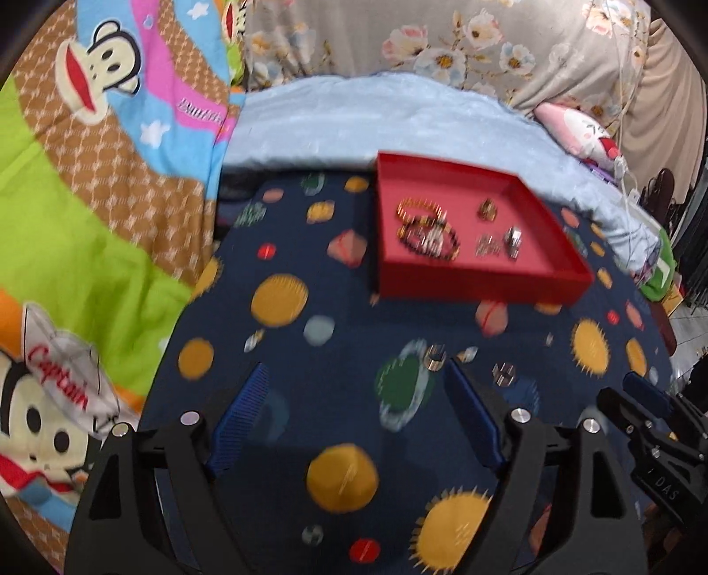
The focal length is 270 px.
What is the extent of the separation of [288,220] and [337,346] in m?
0.183

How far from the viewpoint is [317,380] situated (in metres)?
0.194

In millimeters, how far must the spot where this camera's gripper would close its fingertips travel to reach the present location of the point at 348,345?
85

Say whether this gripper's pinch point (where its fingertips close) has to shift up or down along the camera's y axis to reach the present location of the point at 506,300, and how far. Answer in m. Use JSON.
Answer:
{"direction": "up", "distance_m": 0.022}

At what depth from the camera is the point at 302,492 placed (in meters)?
0.138

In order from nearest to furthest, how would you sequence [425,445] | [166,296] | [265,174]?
1. [425,445]
2. [166,296]
3. [265,174]

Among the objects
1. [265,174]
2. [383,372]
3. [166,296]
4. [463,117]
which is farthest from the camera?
[463,117]

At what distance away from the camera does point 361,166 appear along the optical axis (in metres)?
0.388

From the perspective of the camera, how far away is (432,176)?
384 mm

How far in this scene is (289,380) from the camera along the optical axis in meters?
0.192

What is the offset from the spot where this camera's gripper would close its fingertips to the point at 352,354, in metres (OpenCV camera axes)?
(-0.001, 0.017, 0.079)

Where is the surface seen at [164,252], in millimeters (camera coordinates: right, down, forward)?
(-237, -44, 280)

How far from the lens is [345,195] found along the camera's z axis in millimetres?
365

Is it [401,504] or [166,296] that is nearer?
[401,504]

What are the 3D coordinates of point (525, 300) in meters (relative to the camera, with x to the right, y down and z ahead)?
(0.179, 0.014, 0.243)

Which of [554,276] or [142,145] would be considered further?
[142,145]

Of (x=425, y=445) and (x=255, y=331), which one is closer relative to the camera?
(x=425, y=445)

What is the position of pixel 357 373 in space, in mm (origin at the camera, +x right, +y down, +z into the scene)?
(3, 65, 199)

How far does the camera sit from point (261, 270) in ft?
0.870

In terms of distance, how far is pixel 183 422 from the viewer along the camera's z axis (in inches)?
2.50

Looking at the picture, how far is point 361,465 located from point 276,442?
6.0cm

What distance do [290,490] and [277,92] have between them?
0.983 m

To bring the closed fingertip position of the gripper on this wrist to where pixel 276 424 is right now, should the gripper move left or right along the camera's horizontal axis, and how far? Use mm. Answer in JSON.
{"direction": "left", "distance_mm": 54}

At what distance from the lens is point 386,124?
1.630 ft

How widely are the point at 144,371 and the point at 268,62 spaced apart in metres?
1.169

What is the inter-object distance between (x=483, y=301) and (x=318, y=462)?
0.671ft

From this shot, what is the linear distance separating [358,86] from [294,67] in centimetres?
31.2
